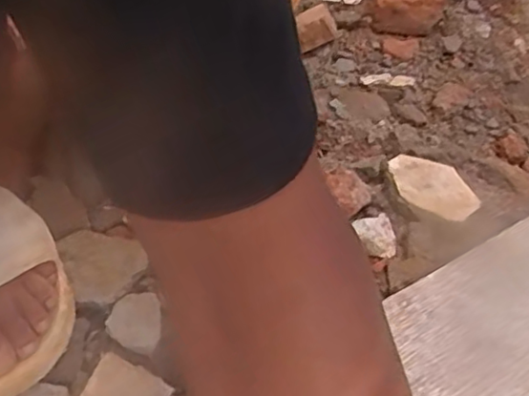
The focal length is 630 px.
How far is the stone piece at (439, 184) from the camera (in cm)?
60.2
